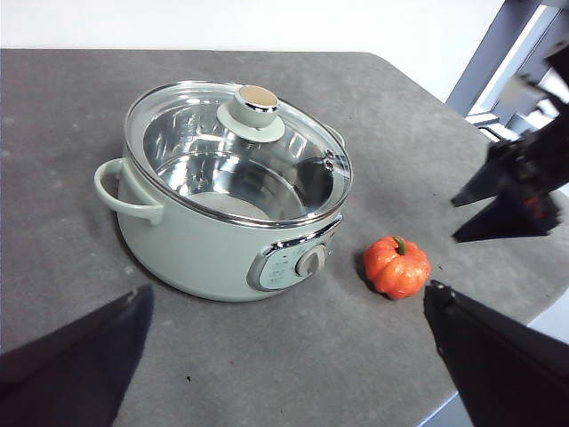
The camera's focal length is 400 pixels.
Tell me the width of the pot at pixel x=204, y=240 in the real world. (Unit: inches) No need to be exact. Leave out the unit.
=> 9
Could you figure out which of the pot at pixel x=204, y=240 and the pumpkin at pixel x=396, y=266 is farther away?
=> pumpkin
